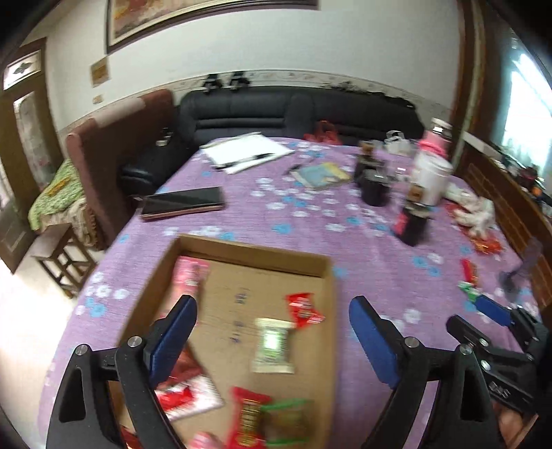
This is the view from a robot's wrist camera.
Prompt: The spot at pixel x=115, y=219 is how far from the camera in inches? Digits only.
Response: 42.4

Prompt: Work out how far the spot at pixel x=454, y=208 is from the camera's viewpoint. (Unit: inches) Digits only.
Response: 14.6

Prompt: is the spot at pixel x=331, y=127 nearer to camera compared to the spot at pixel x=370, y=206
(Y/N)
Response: N.

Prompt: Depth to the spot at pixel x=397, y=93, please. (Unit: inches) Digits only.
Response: 44.6

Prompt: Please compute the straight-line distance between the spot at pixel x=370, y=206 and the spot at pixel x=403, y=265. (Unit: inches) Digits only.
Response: 5.7

